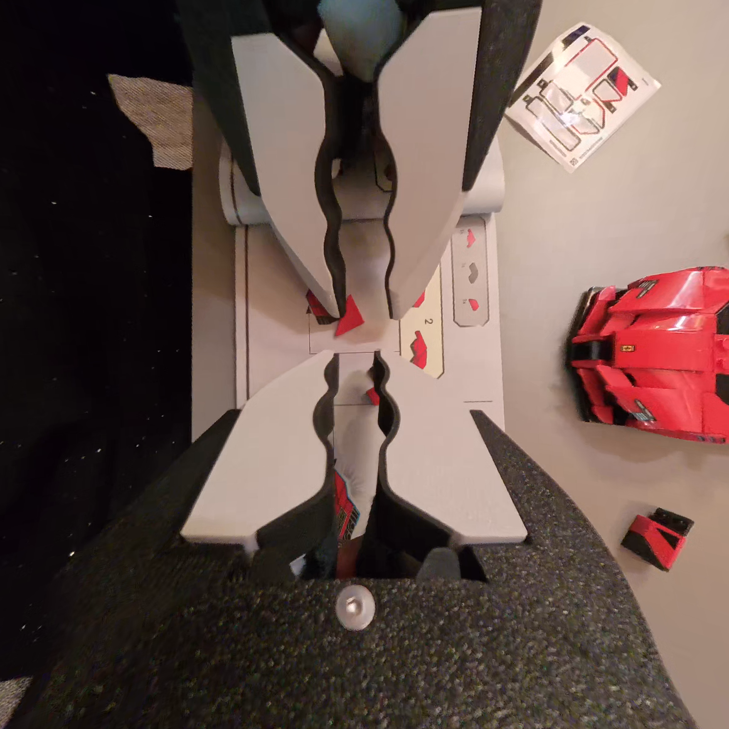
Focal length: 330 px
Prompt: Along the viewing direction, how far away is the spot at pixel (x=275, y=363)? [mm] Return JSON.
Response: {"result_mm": 162}

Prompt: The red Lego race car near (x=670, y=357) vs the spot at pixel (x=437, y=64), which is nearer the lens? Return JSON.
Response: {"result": "spot at pixel (x=437, y=64)"}

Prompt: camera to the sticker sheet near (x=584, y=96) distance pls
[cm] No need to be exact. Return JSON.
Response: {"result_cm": 18}

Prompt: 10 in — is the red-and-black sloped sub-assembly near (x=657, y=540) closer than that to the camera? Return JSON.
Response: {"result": true}

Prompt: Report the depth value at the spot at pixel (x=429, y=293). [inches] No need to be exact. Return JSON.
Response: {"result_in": 7}

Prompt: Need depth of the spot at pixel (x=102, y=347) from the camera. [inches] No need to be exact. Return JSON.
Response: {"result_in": 6}

